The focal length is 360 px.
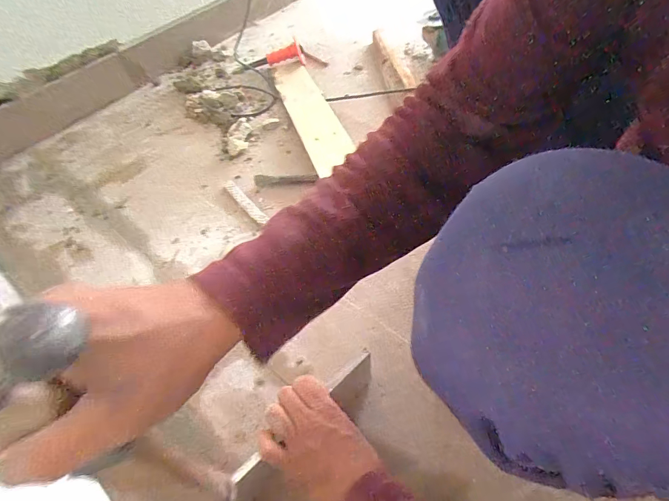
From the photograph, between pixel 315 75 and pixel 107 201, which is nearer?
pixel 107 201

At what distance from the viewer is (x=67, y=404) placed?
0.15 m

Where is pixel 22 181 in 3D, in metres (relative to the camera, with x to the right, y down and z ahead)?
(-0.623, -0.137, 0.722)

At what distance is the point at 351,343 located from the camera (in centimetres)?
50.4

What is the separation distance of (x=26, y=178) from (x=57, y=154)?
0.08 metres

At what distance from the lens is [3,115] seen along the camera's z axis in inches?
29.22

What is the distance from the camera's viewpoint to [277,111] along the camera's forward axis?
0.80 meters

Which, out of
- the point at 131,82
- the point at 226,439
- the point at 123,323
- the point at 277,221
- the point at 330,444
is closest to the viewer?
the point at 123,323

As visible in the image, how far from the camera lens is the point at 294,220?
0.26 metres

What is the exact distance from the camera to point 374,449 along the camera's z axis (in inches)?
13.73

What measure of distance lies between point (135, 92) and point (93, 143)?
0.18 metres

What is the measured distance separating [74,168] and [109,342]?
76.0 cm

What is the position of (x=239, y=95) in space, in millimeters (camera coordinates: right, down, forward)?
(-220, -357, 833)

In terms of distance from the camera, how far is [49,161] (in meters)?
0.76

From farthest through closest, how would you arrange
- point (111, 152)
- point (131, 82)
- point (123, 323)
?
point (131, 82), point (111, 152), point (123, 323)

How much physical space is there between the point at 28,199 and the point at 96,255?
0.728 ft

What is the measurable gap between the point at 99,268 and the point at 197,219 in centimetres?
17.7

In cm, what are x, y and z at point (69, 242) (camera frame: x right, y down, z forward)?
(-46.6, -1.3, 63.6)

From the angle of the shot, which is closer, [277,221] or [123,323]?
[123,323]

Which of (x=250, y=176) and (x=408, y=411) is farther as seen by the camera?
(x=250, y=176)

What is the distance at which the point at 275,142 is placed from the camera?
755 millimetres

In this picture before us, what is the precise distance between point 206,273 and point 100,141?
72.6 centimetres

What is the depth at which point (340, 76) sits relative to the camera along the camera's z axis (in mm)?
888
